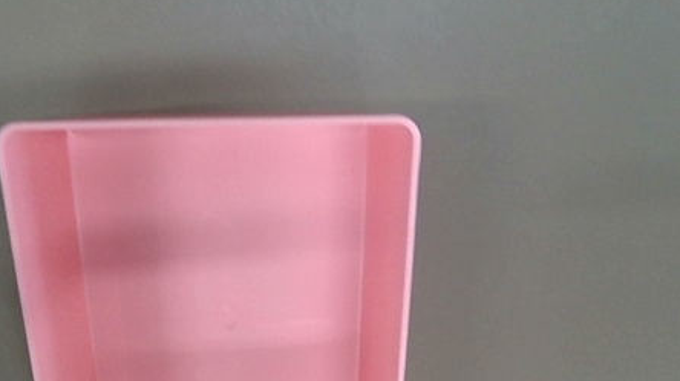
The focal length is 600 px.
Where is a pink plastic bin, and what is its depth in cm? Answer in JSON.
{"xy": [213, 265], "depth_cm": 46.5}
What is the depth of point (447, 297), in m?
0.485
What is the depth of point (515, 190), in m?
0.458
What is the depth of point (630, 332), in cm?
50.6
